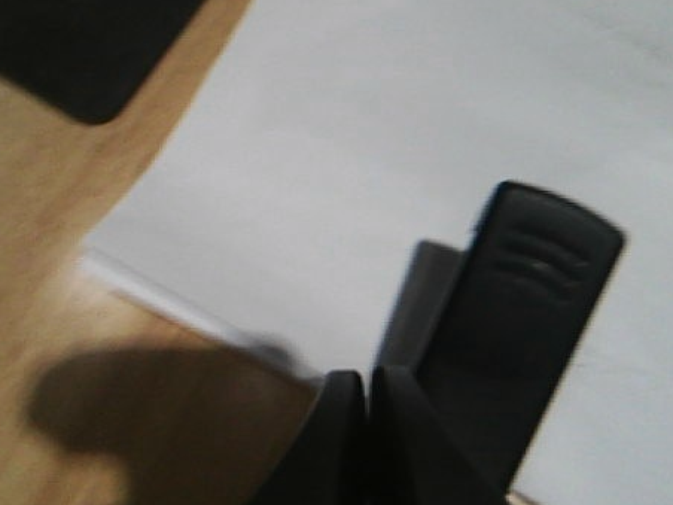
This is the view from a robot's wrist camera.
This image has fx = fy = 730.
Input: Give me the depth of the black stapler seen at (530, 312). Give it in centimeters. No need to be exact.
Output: 16 cm
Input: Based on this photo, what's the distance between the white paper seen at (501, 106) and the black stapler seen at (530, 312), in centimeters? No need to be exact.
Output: 12 cm
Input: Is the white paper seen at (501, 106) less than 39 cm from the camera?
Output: Yes
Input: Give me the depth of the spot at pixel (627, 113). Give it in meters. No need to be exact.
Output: 0.26 m
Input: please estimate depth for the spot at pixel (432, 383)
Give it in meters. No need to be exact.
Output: 0.17 m
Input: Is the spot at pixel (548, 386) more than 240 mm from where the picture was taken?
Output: No
